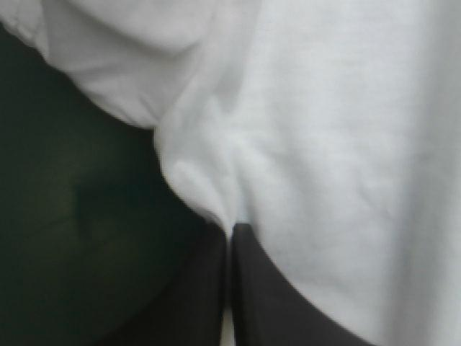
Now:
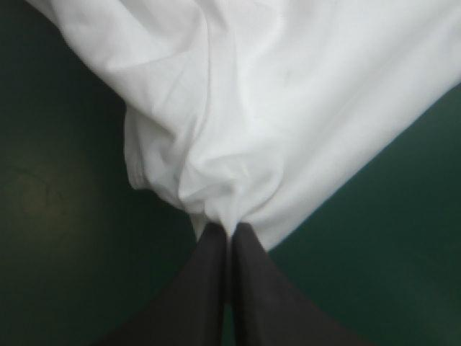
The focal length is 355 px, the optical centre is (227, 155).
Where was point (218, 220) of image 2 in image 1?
moved
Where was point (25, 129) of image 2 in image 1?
out of view
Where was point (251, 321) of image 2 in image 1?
on the gripper
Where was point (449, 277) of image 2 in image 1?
out of view
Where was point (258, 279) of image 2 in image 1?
on the gripper
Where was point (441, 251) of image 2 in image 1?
out of view
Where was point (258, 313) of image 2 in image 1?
on the gripper
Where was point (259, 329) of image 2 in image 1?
on the gripper
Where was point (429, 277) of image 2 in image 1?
out of view
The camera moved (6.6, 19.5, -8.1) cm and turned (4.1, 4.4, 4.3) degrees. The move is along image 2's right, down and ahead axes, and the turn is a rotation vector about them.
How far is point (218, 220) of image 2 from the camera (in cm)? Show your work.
Same point in image 1: it moved, so can't triangulate
Depth ≈ 11.9 cm
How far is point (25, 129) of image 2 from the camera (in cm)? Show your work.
Same point in image 1: out of view, so can't triangulate
Depth ≈ 21.4 cm
